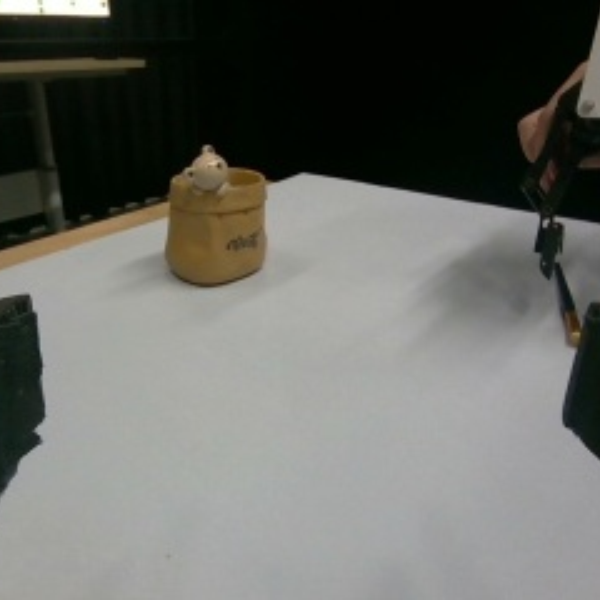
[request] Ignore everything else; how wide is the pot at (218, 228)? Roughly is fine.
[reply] It's about 8 cm across.
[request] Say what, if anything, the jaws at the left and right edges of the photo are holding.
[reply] Nothing
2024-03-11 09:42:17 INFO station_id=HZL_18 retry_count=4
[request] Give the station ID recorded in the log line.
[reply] HZL_18
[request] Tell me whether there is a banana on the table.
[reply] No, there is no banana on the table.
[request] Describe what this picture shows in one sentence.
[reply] A tan sack-shaped pot with a small animal figure on its rim stands on a white tabletop, while a dark robotic gripper at the right is near a thin brush-like object.
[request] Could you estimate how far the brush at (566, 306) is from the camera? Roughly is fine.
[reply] The depth is 40 cm.
